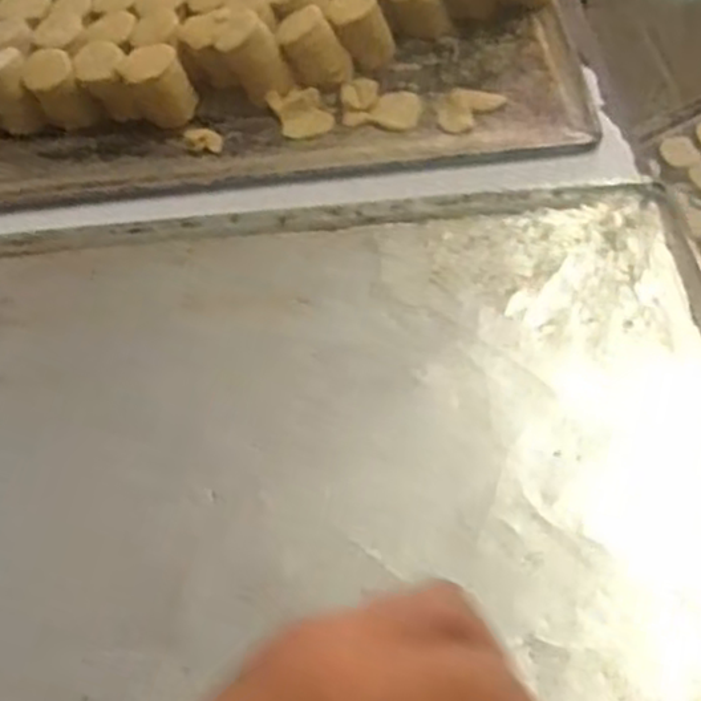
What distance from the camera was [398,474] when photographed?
408 millimetres

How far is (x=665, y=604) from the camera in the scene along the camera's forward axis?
14.55 inches

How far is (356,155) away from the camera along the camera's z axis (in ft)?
1.677

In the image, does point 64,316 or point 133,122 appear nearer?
point 64,316

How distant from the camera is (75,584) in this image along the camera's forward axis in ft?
1.261

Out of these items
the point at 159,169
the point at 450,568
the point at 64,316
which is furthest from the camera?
the point at 159,169

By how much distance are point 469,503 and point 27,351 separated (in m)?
0.235

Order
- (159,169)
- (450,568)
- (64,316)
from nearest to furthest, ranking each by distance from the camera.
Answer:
(450,568)
(64,316)
(159,169)

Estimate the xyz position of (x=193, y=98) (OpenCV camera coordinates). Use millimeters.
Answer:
(-95, -152, 534)

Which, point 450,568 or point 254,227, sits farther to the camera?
point 254,227

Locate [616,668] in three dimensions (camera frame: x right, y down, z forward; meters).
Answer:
(0.101, 0.121, 0.356)

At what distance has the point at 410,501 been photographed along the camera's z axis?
1.311 feet

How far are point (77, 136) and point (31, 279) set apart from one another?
12.2 centimetres

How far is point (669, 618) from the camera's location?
1.201ft

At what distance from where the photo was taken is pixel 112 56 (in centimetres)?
52.5

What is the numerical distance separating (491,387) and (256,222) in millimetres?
153

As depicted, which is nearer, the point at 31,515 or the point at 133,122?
the point at 31,515

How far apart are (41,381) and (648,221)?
1.046 feet

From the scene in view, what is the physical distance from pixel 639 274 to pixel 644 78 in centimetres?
173.9

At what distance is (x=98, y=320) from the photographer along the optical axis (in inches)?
18.16

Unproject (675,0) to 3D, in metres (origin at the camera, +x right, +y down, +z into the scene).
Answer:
(0.694, -0.753, 1.963)

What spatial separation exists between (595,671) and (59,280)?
31.9cm

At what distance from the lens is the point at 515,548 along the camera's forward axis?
0.391m
